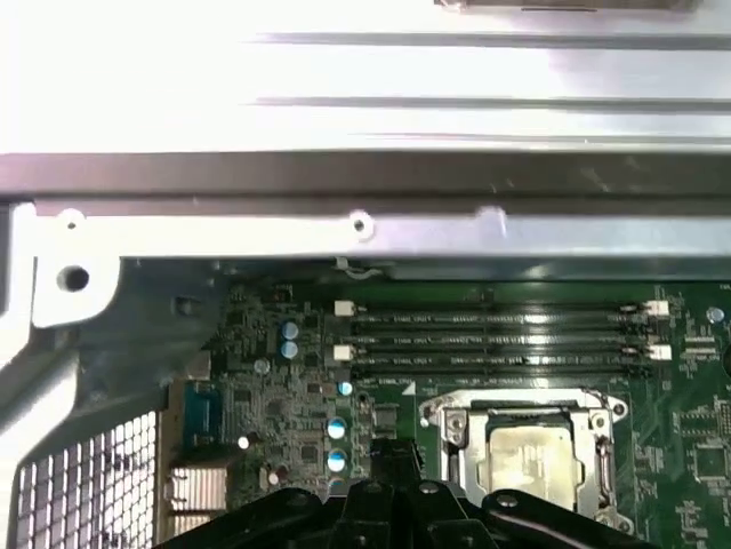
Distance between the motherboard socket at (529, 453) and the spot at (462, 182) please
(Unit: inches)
7.0 inches
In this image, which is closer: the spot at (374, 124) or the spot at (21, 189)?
the spot at (21, 189)
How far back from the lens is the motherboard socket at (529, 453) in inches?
8.3 inches
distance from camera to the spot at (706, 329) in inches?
8.9 inches
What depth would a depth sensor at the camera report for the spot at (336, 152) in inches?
3.1 inches
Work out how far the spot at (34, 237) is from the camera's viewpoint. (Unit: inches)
3.1 inches
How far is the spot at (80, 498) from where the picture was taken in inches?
5.2 inches
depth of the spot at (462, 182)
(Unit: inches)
3.1 inches
